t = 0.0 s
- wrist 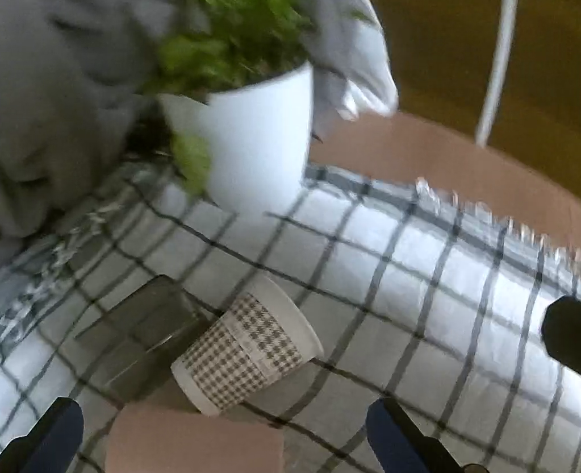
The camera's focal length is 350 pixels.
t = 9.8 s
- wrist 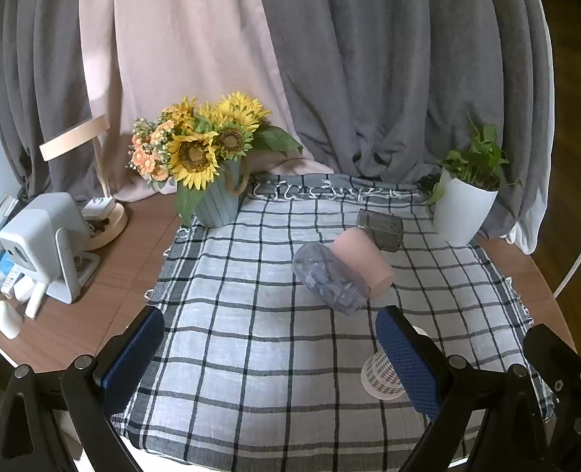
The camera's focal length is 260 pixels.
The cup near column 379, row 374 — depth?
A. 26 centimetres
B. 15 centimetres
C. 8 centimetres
A. 26 centimetres
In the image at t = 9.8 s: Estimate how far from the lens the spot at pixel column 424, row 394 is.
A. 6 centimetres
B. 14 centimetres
A. 6 centimetres
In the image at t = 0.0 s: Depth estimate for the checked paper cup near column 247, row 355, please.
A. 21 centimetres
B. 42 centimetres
A. 21 centimetres
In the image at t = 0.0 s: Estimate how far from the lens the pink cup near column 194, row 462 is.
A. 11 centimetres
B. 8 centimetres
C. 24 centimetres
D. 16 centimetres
D. 16 centimetres
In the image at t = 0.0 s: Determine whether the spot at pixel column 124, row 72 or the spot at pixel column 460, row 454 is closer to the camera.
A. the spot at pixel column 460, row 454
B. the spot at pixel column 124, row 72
A. the spot at pixel column 460, row 454
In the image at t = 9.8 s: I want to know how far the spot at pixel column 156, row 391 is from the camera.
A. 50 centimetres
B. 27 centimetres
B. 27 centimetres
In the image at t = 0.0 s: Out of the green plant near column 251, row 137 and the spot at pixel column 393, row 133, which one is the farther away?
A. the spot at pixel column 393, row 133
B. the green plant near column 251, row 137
A. the spot at pixel column 393, row 133
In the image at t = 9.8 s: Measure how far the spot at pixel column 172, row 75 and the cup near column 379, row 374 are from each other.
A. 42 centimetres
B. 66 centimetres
B. 66 centimetres
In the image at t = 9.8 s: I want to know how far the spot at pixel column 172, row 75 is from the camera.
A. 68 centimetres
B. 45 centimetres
B. 45 centimetres
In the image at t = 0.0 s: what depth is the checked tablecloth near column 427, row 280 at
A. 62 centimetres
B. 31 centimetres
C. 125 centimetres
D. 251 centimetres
B. 31 centimetres
